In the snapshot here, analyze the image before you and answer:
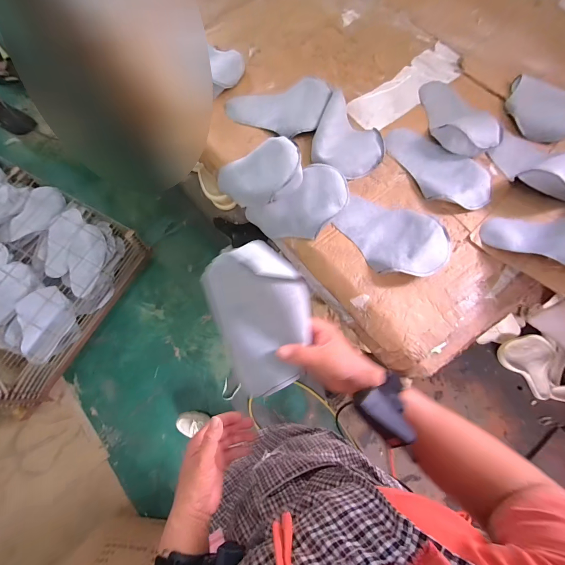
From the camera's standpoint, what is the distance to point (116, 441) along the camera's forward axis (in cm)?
117.1

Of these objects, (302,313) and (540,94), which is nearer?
(302,313)

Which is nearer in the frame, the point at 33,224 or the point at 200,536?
the point at 200,536

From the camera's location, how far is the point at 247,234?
1339 mm

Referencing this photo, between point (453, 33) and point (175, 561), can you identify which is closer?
point (175, 561)

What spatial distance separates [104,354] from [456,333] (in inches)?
52.23

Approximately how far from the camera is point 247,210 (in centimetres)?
77.9

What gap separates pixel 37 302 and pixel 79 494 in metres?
0.826

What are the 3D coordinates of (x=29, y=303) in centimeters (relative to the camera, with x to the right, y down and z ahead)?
(-95.8, 8.1, 104.5)

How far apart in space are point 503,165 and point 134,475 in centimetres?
161.8

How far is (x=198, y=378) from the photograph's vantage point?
129.2 centimetres

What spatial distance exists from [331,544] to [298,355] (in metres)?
0.173

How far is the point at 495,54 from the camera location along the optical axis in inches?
39.51

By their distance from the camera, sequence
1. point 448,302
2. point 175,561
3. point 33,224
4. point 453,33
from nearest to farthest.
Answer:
point 175,561 < point 448,302 < point 453,33 < point 33,224

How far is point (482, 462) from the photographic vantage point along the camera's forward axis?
318mm

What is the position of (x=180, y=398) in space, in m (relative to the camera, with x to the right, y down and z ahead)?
(-0.453, 0.514, 1.256)

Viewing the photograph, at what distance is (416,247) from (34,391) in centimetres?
136.6

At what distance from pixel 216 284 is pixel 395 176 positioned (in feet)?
2.003

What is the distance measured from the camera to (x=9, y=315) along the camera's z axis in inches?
41.01

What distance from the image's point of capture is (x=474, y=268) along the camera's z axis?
712 millimetres

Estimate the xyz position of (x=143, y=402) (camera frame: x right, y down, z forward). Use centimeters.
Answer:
(-61.4, 53.0, 123.2)

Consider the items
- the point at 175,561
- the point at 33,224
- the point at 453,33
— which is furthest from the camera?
the point at 33,224

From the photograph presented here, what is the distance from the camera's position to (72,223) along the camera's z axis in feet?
3.797
